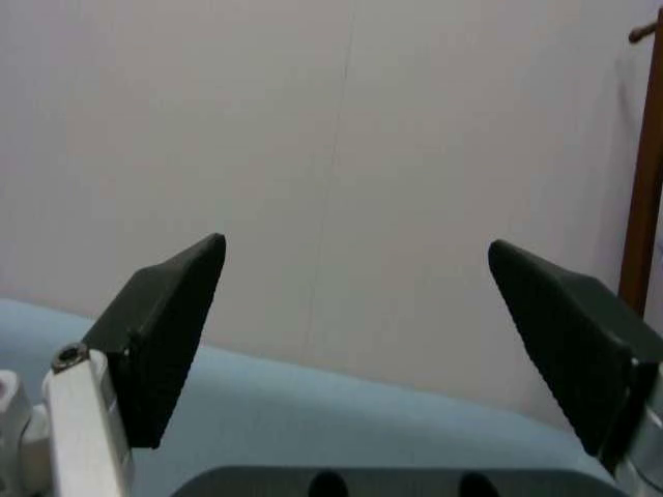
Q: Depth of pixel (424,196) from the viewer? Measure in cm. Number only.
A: 78.6
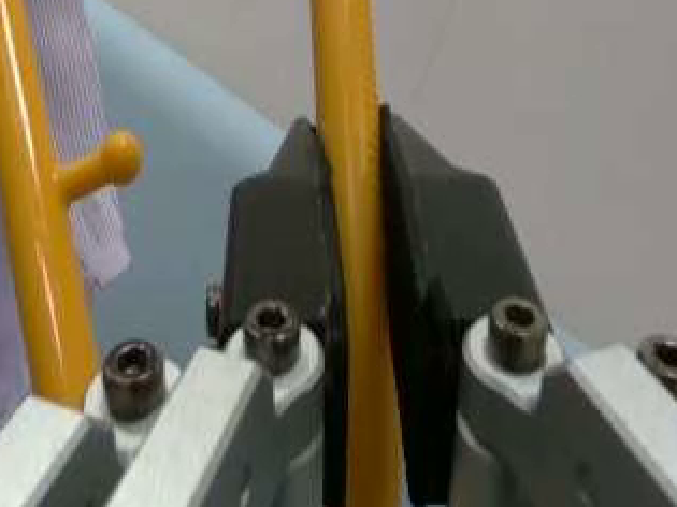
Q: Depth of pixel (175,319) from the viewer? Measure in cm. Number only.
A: 71.5
